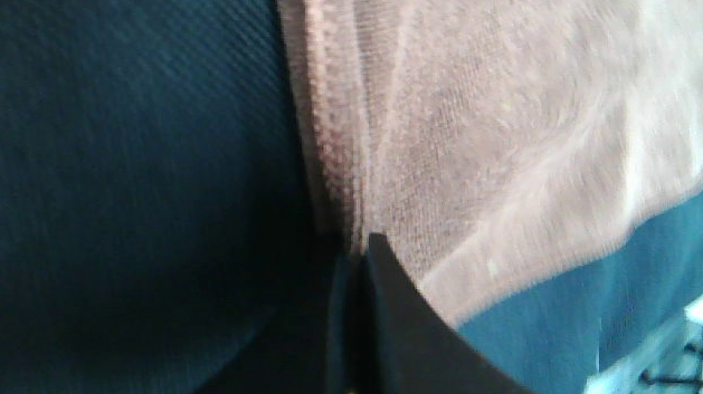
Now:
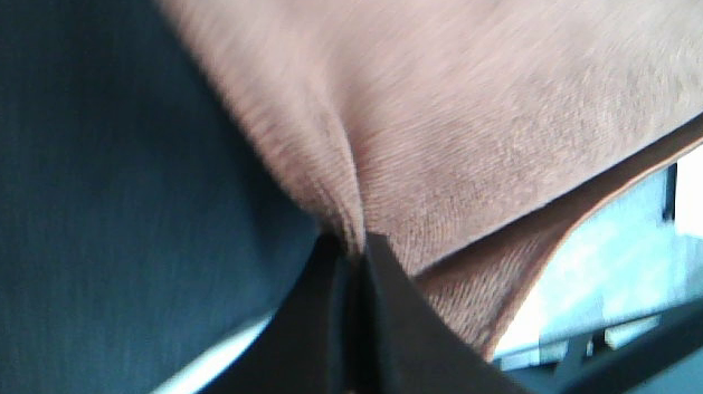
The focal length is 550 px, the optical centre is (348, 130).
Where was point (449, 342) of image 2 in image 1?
on the gripper
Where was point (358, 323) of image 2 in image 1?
on the gripper
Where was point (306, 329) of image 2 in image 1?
on the gripper
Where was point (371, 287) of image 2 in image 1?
on the gripper
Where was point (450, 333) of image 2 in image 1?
on the gripper
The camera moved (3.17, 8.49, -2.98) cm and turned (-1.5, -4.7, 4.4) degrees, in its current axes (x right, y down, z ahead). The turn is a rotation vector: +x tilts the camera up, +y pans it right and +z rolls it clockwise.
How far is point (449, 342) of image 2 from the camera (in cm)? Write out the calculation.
Match in image 1: it moves with the camera, so can't triangulate
Estimated depth: about 7.7 cm
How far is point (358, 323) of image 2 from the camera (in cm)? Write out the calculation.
Match in image 1: it moves with the camera, so can't triangulate
Estimated depth: about 10.2 cm
